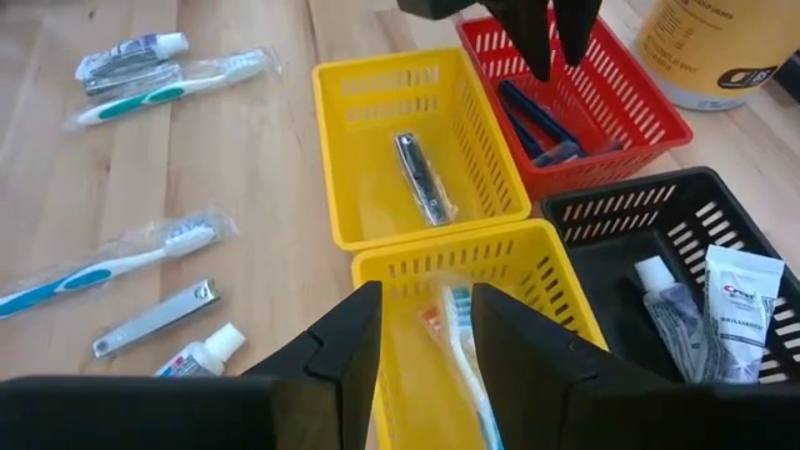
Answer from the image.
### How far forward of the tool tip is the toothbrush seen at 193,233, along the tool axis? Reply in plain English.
The along-axis distance from the fingertips to the toothbrush seen at 193,233 works out to 16 centimeters.

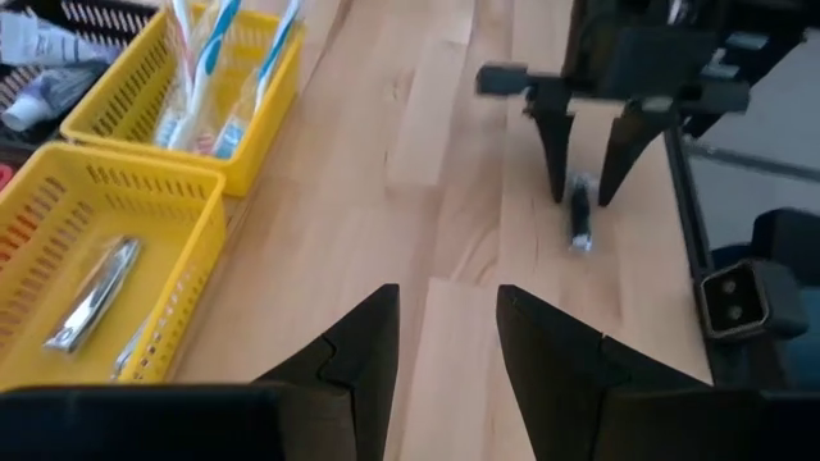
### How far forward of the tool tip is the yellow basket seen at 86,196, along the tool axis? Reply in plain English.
The along-axis distance from the fingertips to the yellow basket seen at 86,196 works out to 17 centimeters.

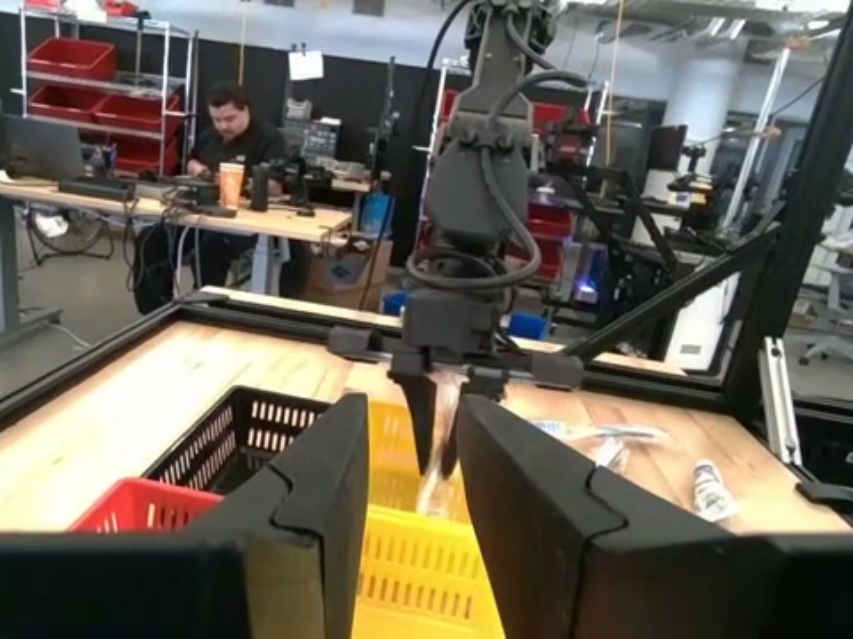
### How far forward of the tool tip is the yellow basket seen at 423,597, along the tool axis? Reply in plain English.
The along-axis distance from the fingertips to the yellow basket seen at 423,597 works out to 16 centimeters.

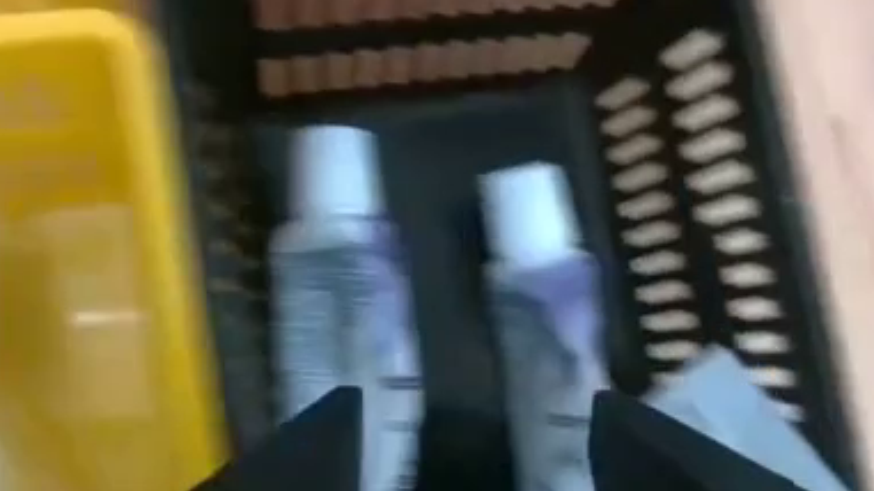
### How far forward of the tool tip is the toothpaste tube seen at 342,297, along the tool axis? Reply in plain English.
The along-axis distance from the fingertips to the toothpaste tube seen at 342,297 works out to 4 centimeters.

